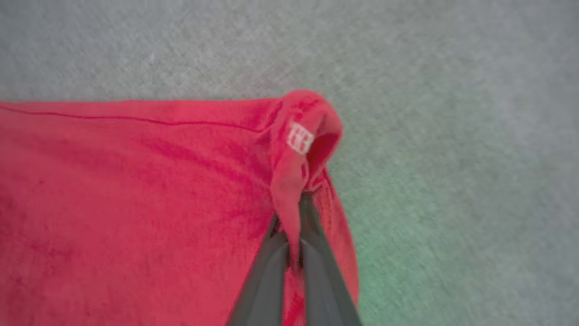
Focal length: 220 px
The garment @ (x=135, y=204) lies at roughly 117 mm from the camera.
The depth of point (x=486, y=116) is 111 mm.
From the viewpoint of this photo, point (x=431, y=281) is 119 mm away.
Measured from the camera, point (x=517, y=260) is 120 mm away.
